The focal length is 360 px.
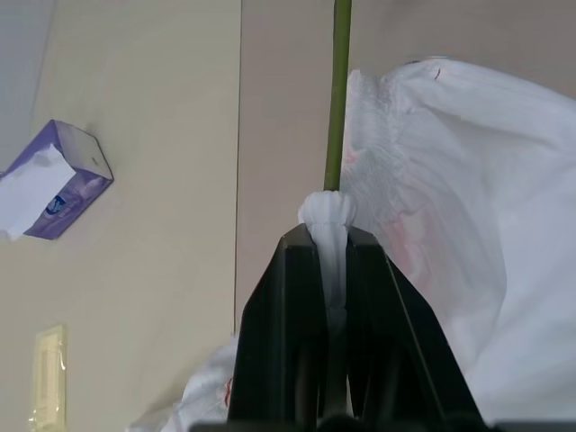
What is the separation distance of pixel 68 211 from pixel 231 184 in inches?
8.39

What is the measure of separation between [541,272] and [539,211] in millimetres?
40

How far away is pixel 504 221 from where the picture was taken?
0.778 feet

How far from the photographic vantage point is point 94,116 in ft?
1.574

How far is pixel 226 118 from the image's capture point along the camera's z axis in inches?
14.96

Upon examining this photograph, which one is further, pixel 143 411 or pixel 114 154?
pixel 114 154

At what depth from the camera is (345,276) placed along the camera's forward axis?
7.7cm

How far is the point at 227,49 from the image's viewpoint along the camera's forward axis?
40.7 centimetres

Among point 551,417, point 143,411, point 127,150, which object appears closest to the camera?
point 551,417

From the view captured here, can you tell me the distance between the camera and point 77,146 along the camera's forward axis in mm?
417

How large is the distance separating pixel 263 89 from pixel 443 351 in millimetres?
351

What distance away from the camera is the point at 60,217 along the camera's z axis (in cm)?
41.3

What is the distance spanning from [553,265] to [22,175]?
0.506 m

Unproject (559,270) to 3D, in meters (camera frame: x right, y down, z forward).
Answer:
(0.175, 0.035, 0.223)

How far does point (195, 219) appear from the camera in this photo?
0.360 m

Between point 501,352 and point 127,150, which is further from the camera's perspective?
point 127,150

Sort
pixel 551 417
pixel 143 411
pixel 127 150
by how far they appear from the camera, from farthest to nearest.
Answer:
pixel 127 150, pixel 143 411, pixel 551 417

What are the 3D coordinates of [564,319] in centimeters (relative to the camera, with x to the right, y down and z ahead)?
(17.3, 6.5, 21.6)

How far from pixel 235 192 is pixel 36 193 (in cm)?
22.9

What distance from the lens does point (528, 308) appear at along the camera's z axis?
0.735 feet

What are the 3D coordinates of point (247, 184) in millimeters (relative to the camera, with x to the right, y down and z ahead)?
(-38, -32, 347)

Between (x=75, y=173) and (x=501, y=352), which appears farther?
(x=75, y=173)

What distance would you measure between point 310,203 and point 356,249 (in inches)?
0.74
